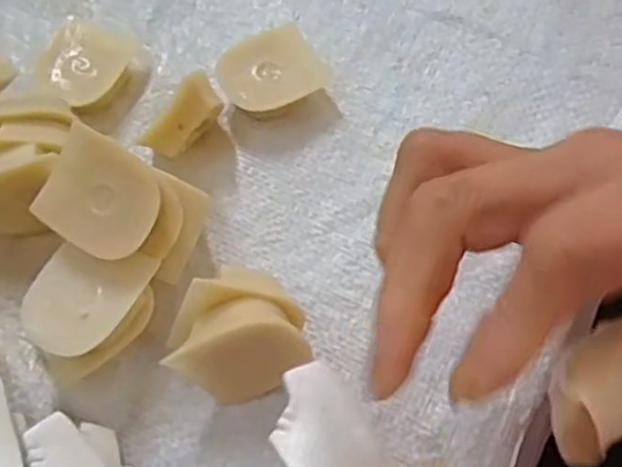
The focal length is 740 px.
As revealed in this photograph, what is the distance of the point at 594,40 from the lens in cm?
34.3

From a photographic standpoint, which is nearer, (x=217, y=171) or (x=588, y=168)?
(x=588, y=168)

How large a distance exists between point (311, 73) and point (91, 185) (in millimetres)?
120

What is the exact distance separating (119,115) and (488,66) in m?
0.172

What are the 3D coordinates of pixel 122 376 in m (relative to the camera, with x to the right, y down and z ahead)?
(-0.074, 0.056, 0.290)

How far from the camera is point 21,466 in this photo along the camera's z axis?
0.777 ft

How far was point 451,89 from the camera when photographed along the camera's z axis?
339mm

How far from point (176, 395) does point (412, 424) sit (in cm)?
9.1

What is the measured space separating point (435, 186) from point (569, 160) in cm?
3.3

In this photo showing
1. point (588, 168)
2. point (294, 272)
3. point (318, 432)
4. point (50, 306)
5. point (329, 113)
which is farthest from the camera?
point (329, 113)

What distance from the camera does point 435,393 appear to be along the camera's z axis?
281 mm

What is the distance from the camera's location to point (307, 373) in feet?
0.748

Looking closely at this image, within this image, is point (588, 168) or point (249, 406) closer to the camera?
point (588, 168)

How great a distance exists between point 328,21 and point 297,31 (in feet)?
0.056

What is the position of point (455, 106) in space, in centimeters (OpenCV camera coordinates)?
(6.6, -5.8, 33.5)

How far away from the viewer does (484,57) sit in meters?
0.344

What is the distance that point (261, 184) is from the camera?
1.064 feet

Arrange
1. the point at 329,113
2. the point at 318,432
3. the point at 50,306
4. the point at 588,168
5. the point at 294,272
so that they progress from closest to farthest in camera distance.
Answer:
the point at 588,168
the point at 318,432
the point at 50,306
the point at 294,272
the point at 329,113

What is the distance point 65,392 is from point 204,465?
0.062 metres

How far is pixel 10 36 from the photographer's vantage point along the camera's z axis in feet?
1.204

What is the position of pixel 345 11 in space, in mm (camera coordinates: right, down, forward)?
(17, -108, 361)

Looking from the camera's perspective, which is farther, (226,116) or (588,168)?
(226,116)

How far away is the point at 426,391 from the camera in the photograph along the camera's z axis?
282 mm
